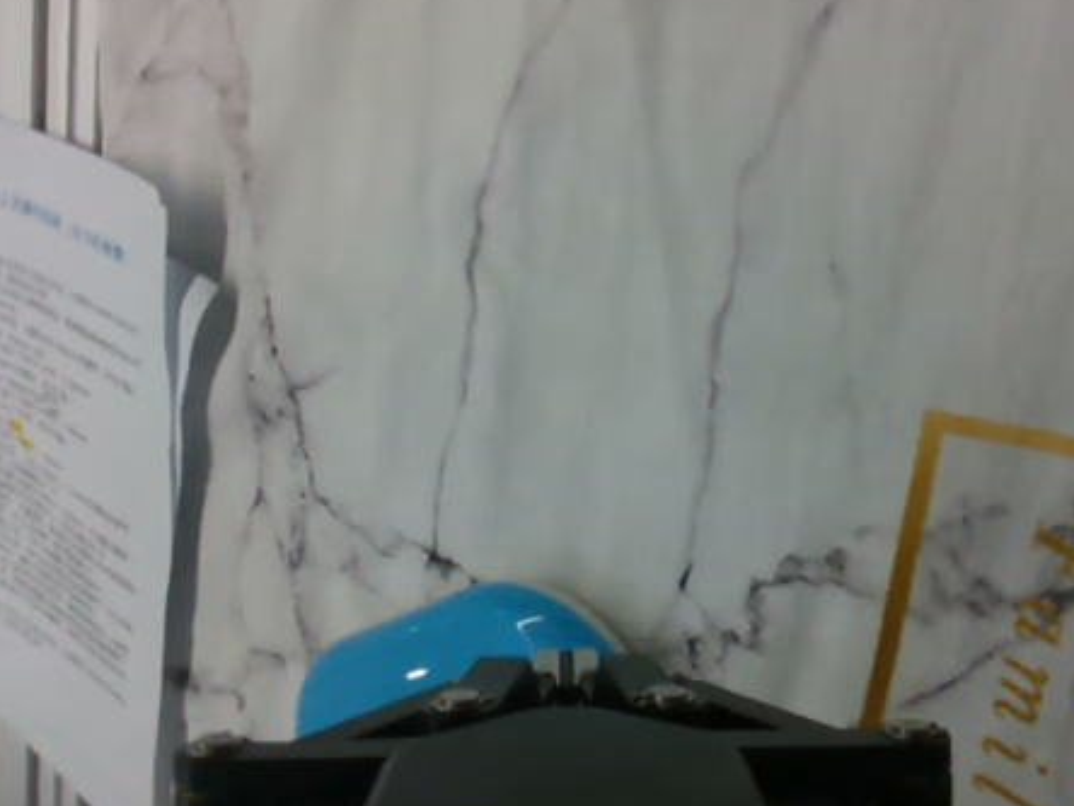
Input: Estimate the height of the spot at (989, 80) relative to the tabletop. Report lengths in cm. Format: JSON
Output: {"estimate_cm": 0.0}
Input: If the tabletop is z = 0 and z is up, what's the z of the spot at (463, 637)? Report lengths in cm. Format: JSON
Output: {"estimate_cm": 2.3}
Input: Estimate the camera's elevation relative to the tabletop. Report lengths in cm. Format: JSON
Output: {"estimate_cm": 27.6}
